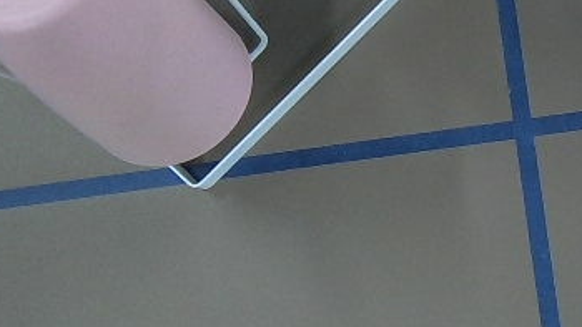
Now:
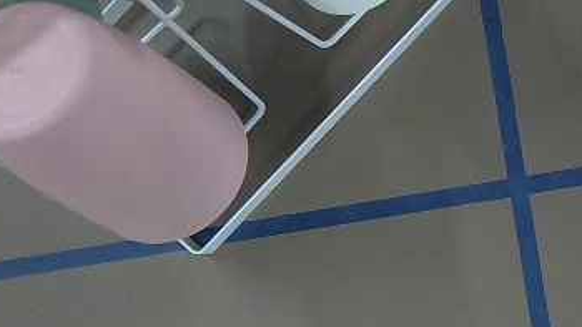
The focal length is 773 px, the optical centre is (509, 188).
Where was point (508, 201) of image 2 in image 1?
[512, 143]
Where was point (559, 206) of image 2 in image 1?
[564, 149]
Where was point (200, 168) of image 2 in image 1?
[204, 86]
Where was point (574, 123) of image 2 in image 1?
[580, 66]
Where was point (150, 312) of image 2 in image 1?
[144, 247]
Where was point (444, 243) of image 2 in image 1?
[447, 183]
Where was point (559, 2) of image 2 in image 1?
out of view
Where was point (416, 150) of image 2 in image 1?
[420, 89]
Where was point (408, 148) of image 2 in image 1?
[412, 87]
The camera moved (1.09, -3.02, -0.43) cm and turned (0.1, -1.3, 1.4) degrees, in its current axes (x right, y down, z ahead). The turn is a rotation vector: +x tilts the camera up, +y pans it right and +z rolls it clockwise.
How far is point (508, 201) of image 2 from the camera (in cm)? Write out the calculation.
In image 1: (512, 143)
Lens distortion: small
Without the rotation = (512, 143) rotated by (-0.1, 1.3, -1.4) degrees = (528, 144)
Parallax in y = 144 - 201 = -57 px
Pixels from centre = 144 - 188 = -44 px
Depth = (focal length * move down - pixels from centre * move ahead) / parallax = (773 * (-3.02) - (-44) * (-0.43)) / (-57) = (-2334.46 - 18.92) / (-57) = -2353.38 / (-57) = 41.3 cm
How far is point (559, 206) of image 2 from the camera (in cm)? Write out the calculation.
In image 1: (564, 149)
Lens distortion: small
Without the rotation = (564, 149) rotated by (-0.1, 1.3, -1.4) degrees = (581, 149)
Parallax in y = 149 - 206 = -57 px
Pixels from centre = 149 - 188 = -39 px
Depth = (focal length * move down - pixels from centre * move ahead) / parallax = (773 * (-3.02) - (-39) * (-0.43)) / (-57) = (-2334.46 - 16.77) / (-57) = -2351.23 / (-57) = 41.2 cm
